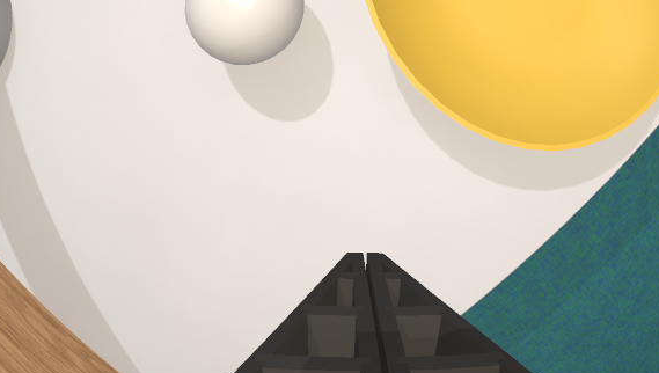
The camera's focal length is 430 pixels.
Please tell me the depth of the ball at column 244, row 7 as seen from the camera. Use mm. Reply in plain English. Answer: Relative to the camera, the ball at column 244, row 7 sits at a depth of 166 mm.
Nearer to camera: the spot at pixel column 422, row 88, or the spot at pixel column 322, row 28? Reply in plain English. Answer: Of the spot at pixel column 422, row 88 and the spot at pixel column 322, row 28, the one in front from the camera's view is the spot at pixel column 422, row 88.
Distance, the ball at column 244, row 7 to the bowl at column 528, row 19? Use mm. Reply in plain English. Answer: A straight line from the ball at column 244, row 7 to the bowl at column 528, row 19 would be 151 mm long.
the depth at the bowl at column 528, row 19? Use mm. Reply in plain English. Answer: As far as I can tell, the bowl at column 528, row 19 is 208 mm from the camera.
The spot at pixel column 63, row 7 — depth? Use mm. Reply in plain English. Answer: From the viewpoint of this photo, the spot at pixel column 63, row 7 is 219 mm away.
